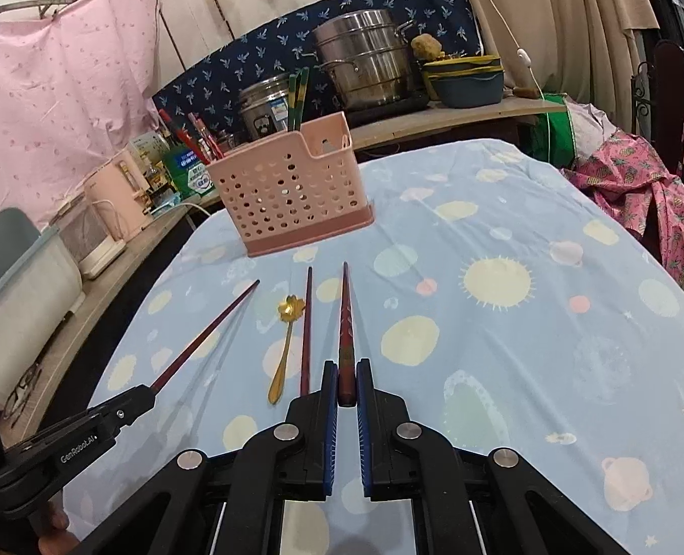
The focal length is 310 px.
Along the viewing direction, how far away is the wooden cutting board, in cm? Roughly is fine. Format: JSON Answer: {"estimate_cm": null}
Checking: how far is the spot at (521, 187) from my camera right now, in cm? Roughly is fine. Format: JSON Answer: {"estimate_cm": 36}
Estimate the distance that separates the spot at (461, 290) and the spot at (410, 221). (Unit: cm) Roughly is fine. Format: JSON Answer: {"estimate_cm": 14}
From the camera, how far is the basket seen at (291, 196), in cm? Roughly is fine. Format: JSON Answer: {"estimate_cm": 38}
Locate the spoon and estimate the distance from the camera (cm). Format: JSON Answer: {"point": [286, 343], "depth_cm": 27}
Could you check if the flat chopstick seen at (306, 328) is closer to the camera than 60 cm? Format: JSON Answer: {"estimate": true}
